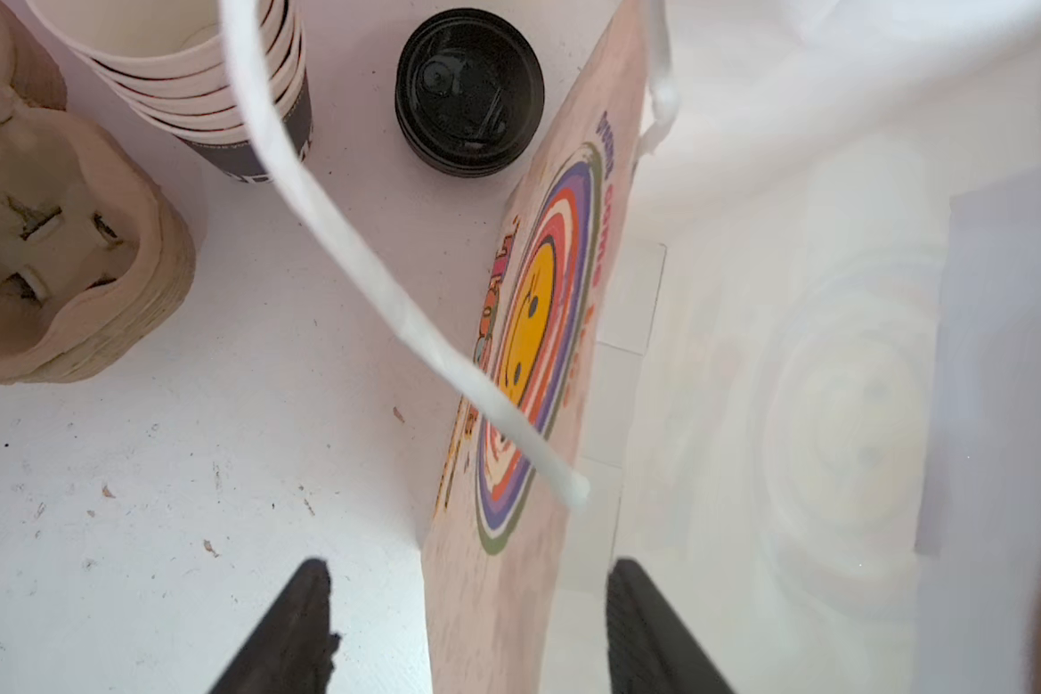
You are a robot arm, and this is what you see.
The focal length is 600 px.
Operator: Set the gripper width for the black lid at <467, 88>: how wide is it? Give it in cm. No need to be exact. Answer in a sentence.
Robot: The span of the black lid at <467, 88> from edge to edge is 9 centimetres.
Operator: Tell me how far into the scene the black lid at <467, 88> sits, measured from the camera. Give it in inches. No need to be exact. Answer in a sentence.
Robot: The black lid at <467, 88> is at a depth of 14 inches.
